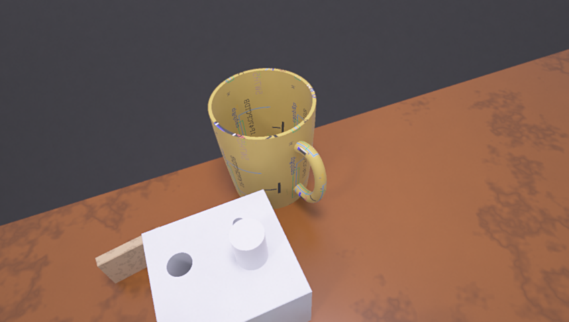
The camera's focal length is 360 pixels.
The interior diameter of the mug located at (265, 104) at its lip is 84 millimeters.
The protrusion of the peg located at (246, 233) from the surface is 31 millimeters.
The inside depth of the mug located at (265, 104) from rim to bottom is 102 millimeters.
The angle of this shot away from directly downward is 40°.
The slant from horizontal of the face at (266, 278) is 0°.
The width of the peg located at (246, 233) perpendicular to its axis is 23 millimeters.
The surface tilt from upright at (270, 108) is 3°.
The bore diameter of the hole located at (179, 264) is 19 millimeters.
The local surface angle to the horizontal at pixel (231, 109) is 88°.
